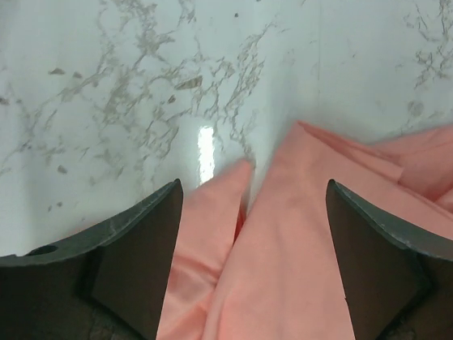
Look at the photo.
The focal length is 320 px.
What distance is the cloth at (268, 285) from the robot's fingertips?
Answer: approximately 146 millimeters
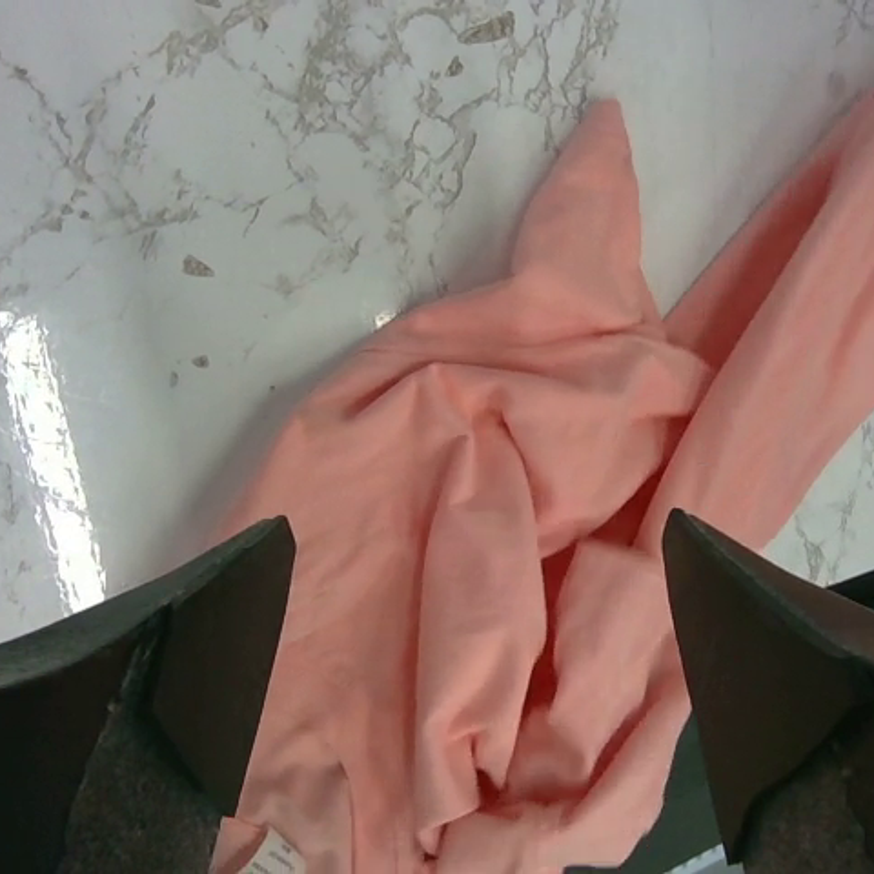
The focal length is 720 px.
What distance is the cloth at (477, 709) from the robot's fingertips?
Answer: approximately 166 millimeters
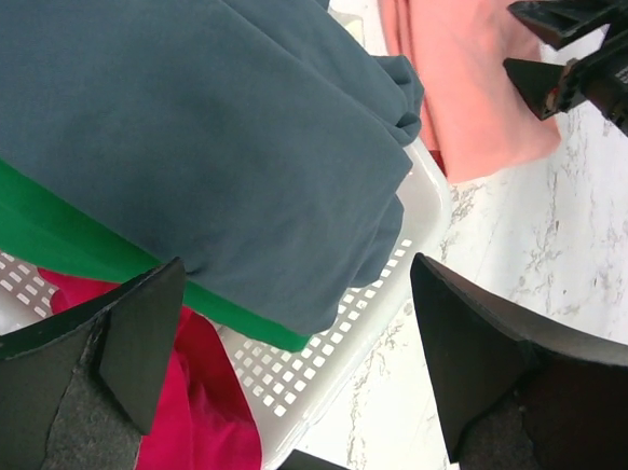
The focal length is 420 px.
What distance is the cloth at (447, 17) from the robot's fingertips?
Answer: approximately 412 millimeters
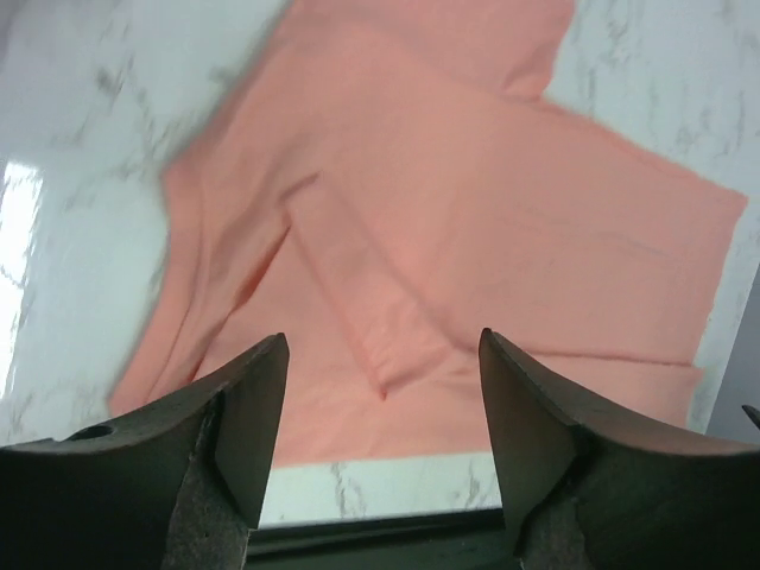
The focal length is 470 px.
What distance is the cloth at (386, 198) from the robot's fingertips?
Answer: approximately 224 millimeters
